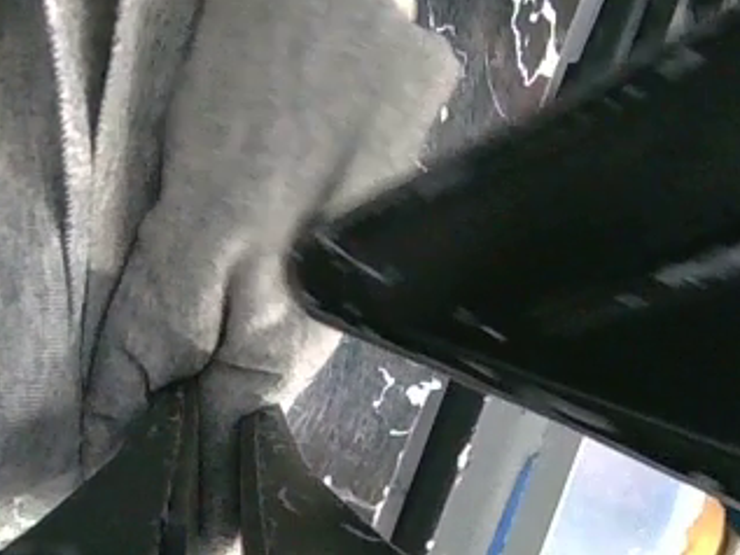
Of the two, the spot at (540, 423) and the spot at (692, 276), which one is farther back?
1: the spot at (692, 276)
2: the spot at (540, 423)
2

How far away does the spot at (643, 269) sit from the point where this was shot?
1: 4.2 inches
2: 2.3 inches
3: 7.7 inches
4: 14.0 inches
1

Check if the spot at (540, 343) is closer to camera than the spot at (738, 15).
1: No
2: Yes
1

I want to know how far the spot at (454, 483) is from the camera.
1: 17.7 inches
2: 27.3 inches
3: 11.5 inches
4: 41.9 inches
3

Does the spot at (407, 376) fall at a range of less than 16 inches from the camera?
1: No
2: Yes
2

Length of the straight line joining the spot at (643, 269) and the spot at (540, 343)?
0.6 inches

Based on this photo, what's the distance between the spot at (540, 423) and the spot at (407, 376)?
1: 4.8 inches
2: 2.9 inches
1

